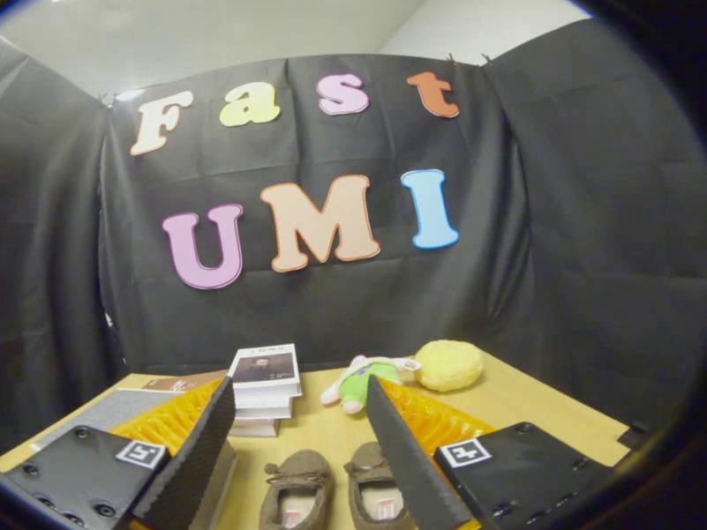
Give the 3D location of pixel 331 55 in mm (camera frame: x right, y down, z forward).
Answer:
(-47, -1051, 944)

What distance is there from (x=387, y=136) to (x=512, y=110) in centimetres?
62.8

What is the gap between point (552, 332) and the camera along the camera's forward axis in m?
0.922

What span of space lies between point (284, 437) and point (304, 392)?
7.99 inches

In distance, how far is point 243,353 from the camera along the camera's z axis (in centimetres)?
70.9

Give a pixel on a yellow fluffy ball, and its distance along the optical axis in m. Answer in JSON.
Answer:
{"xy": [448, 365], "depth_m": 0.594}

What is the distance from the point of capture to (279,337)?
36.80 inches

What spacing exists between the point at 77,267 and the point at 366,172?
1.121m

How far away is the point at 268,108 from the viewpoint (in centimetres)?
91.6

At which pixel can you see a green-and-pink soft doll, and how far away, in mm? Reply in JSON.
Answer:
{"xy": [359, 377], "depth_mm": 563}

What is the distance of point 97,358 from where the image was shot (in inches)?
27.88

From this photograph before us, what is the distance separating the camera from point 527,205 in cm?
101.2

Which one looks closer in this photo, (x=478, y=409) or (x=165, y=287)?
(x=478, y=409)

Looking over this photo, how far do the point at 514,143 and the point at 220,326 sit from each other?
1.440 metres

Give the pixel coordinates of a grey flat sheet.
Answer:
[109,412]

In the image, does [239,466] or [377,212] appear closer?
[239,466]

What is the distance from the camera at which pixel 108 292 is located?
798 millimetres

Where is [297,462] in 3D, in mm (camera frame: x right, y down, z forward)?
(-71, 345, 335)

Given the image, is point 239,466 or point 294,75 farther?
point 294,75

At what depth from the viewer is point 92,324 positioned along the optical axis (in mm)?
711
